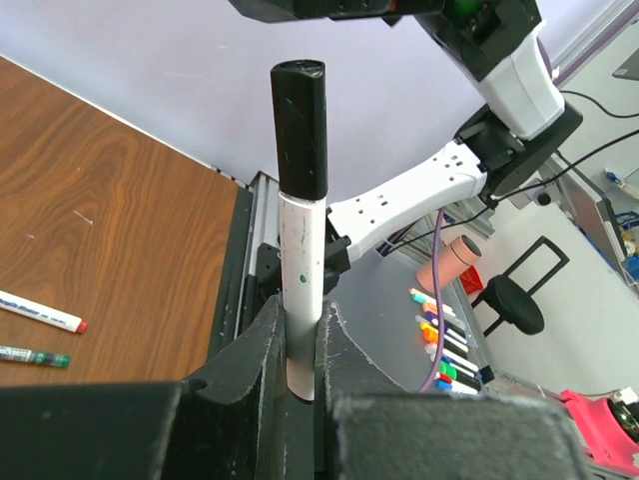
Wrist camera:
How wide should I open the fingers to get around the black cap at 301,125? 1.1 centimeters
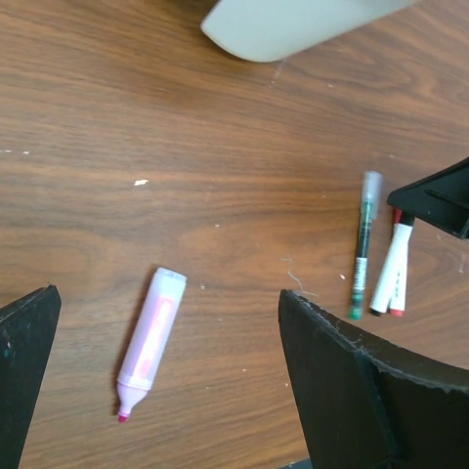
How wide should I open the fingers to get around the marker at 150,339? 2.3 centimeters
